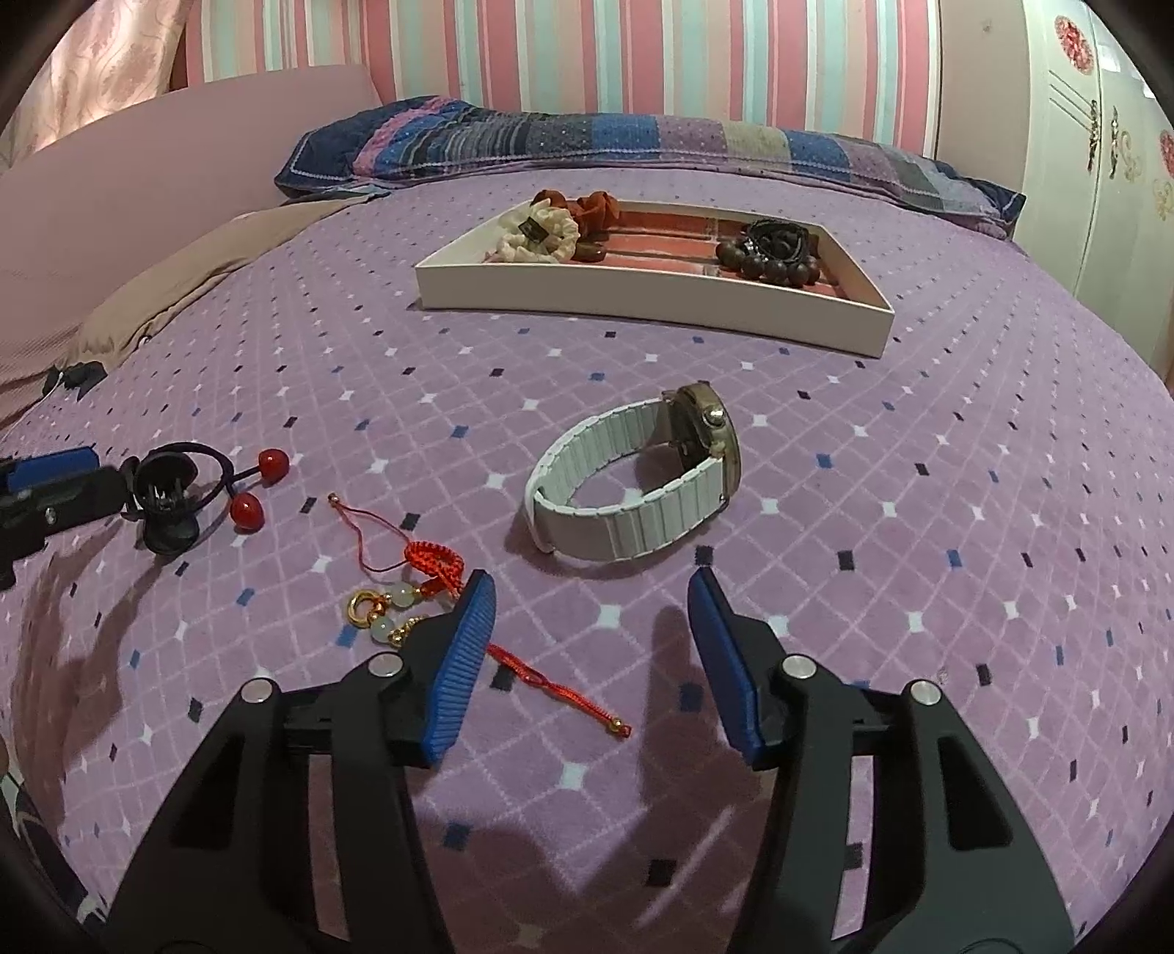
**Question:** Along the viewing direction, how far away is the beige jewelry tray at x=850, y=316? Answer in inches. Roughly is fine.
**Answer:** Around 9 in.

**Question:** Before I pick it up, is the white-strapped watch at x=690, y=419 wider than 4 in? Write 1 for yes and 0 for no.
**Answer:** 0

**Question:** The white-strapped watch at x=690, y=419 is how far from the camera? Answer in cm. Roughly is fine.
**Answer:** 15 cm or so.

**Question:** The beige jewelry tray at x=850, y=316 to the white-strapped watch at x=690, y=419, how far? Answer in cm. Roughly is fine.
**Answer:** The distance is about 17 cm.

